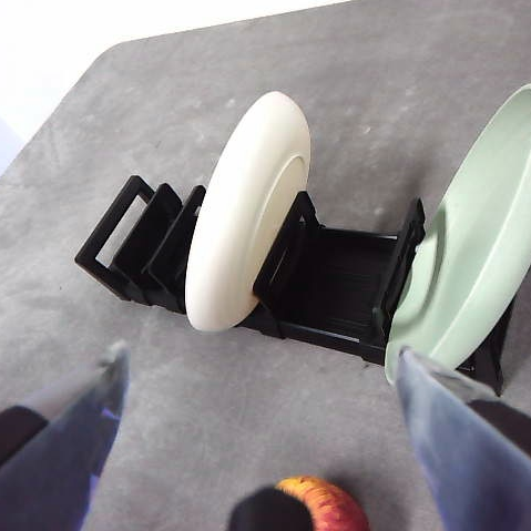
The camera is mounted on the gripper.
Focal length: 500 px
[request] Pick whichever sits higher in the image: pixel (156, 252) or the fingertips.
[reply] pixel (156, 252)
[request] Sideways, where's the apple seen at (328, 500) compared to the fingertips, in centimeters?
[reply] right by 3.9 centimeters
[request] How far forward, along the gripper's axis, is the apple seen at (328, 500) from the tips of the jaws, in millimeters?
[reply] 112 millimeters
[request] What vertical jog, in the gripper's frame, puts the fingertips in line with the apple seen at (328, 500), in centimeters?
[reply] down by 16.8 centimeters
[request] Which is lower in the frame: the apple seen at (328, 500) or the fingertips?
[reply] the apple seen at (328, 500)
